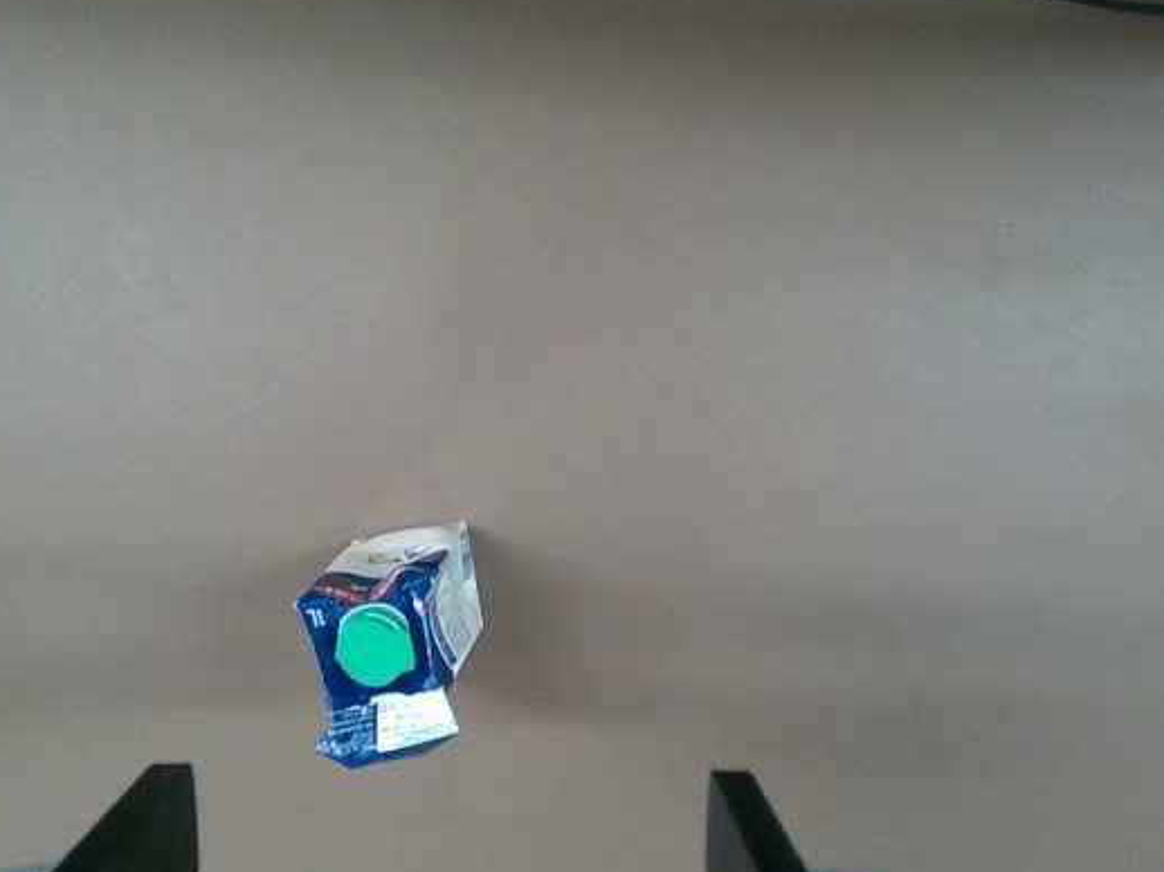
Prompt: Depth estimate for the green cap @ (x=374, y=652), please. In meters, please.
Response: 0.353 m

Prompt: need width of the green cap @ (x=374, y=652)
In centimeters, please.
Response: 3.2 cm

